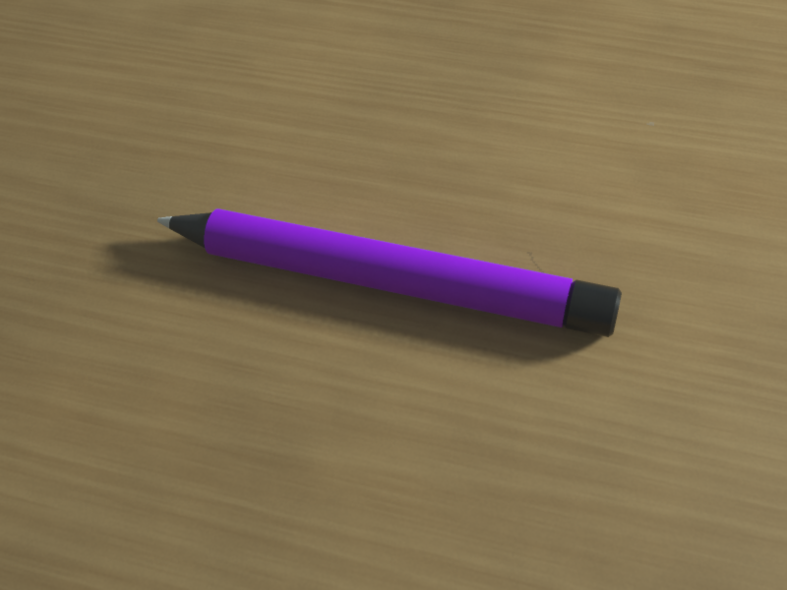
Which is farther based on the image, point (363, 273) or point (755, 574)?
point (363, 273)

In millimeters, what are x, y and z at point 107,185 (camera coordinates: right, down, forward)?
(-83, -32, 291)

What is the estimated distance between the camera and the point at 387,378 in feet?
0.810

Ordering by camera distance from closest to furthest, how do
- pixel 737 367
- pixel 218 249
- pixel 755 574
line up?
pixel 755 574 → pixel 737 367 → pixel 218 249

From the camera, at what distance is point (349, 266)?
255 mm

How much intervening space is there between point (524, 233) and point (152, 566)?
0.420ft

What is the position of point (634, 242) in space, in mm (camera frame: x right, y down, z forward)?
(64, -14, 267)

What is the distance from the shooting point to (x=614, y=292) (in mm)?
243

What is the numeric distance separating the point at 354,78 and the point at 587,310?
4.56 inches

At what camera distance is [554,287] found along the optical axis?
9.64 inches

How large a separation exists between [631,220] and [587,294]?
0.039 metres

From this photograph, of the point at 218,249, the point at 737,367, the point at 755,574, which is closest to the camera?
the point at 755,574

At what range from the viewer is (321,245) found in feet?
0.844

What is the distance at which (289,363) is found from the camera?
0.251 metres

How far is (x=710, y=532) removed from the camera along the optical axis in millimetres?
219

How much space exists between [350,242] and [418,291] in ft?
0.072

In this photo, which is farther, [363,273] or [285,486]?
[363,273]

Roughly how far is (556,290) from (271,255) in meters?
0.074

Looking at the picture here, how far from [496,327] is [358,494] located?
56 mm

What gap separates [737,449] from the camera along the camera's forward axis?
230 millimetres

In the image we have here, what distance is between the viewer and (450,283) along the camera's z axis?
250 millimetres

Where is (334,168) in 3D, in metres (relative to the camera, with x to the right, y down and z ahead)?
(-0.017, -0.037, 0.289)

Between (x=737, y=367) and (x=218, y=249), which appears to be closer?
(x=737, y=367)
